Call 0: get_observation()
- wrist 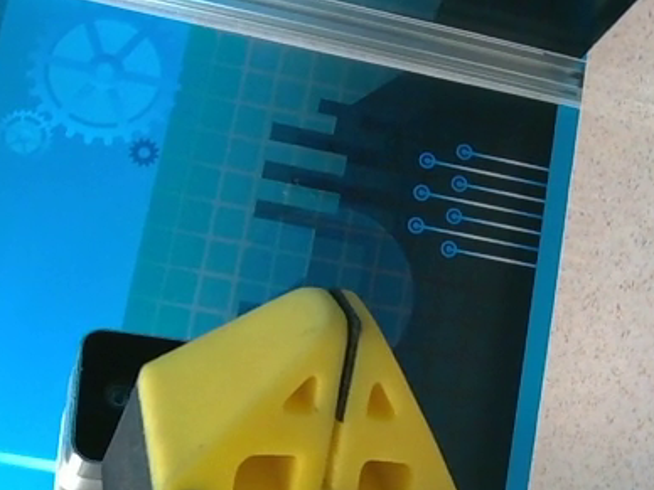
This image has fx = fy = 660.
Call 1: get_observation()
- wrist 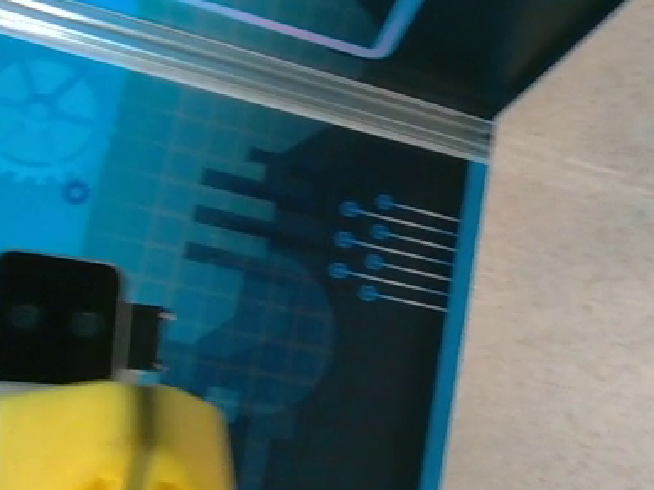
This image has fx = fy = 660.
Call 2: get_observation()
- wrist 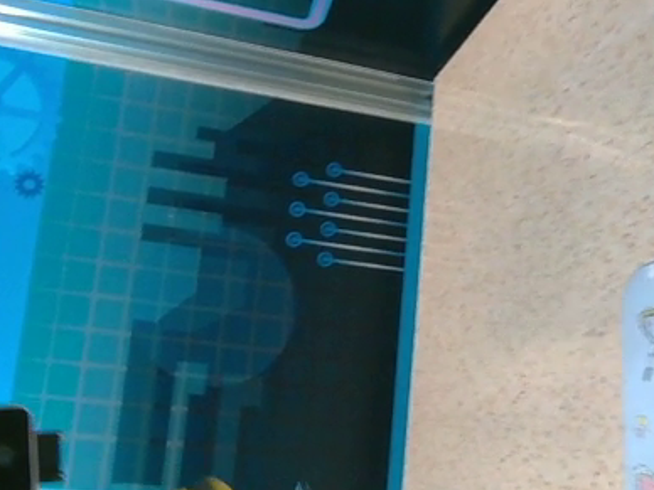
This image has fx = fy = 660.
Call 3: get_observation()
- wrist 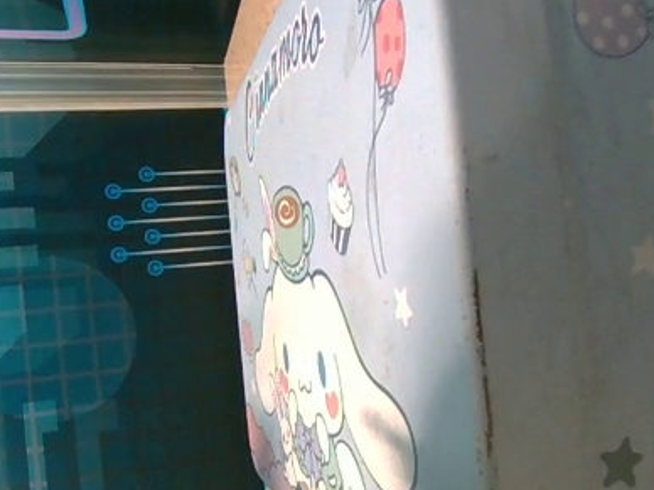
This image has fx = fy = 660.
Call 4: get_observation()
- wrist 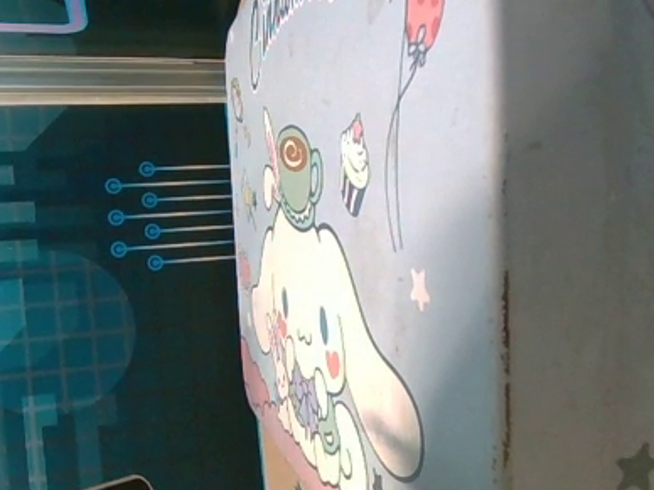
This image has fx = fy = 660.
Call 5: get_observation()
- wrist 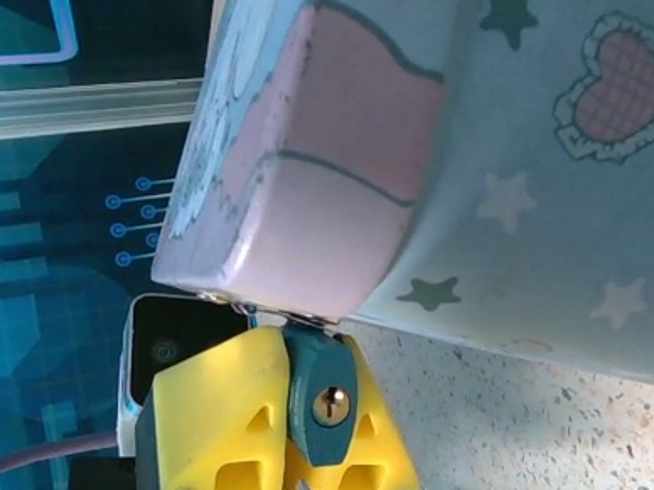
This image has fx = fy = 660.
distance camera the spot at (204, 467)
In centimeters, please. Approximately 13.1cm.
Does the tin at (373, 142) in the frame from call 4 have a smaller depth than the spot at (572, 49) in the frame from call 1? Yes.
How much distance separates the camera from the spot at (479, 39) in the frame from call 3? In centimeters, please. Approximately 8.2cm.
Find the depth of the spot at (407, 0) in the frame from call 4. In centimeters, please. Approximately 8.7cm.
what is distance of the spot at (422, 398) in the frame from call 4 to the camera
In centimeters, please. Approximately 8.9cm.
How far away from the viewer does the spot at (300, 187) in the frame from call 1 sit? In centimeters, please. Approximately 76.4cm.
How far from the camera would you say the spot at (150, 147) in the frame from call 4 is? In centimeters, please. Approximately 78.7cm.
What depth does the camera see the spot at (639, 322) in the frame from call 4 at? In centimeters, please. Approximately 7.6cm.
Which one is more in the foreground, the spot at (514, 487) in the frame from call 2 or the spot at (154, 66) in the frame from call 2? The spot at (514, 487) in the frame from call 2.
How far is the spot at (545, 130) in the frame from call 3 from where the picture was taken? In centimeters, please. Approximately 8.5cm.
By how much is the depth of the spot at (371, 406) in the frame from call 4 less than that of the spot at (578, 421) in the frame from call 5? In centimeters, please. 9.3cm.
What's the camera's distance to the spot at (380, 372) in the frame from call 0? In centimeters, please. Approximately 10.2cm.
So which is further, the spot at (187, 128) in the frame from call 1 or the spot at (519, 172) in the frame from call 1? The spot at (187, 128) in the frame from call 1.
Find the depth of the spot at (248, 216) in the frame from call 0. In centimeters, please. Approximately 69.6cm.
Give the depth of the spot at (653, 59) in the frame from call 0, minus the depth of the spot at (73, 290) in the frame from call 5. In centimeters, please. -23.9cm.
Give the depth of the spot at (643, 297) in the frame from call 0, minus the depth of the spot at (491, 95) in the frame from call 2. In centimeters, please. -13.8cm.
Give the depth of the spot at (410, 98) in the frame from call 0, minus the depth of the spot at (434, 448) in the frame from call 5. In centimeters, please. 42.2cm.
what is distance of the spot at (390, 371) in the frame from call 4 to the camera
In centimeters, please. Approximately 10.1cm.
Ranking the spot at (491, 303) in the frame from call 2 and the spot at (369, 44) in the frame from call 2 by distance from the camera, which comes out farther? The spot at (369, 44) in the frame from call 2.
